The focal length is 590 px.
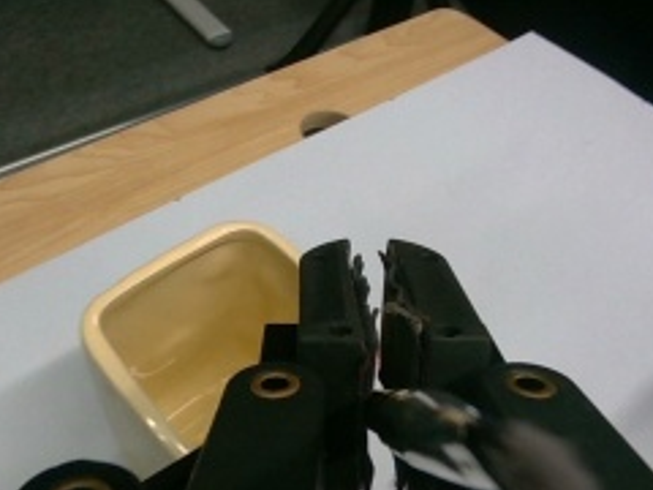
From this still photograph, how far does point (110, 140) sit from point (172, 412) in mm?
233

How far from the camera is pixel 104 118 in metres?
1.310

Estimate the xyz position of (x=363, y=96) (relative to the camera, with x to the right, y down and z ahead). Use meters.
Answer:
(0.031, -0.126, 0.508)

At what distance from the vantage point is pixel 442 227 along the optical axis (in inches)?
15.58

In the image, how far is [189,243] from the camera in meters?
0.216

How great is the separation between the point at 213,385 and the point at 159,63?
1.328 m

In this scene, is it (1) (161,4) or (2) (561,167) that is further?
(1) (161,4)

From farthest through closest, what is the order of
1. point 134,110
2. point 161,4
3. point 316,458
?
1. point 161,4
2. point 134,110
3. point 316,458

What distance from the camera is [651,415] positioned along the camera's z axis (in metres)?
0.329

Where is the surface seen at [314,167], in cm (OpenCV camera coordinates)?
(-0.9, -5.3, 41.2)

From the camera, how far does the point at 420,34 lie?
585mm

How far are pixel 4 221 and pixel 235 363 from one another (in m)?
0.191

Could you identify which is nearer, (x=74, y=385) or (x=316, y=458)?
(x=316, y=458)

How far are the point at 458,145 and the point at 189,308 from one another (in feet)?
0.923

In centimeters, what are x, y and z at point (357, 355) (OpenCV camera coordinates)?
(0.4, 1.5, 8.2)

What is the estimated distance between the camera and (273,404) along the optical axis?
7.0 centimetres

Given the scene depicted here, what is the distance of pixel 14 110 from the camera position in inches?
50.56

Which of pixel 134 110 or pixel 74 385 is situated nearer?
pixel 74 385

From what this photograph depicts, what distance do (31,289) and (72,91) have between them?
118.1 cm

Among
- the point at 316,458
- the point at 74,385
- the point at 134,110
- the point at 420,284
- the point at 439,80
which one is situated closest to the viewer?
the point at 316,458

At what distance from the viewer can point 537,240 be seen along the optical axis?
1.316ft

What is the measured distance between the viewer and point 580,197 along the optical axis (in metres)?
0.437

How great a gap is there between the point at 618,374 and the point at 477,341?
1.005 ft
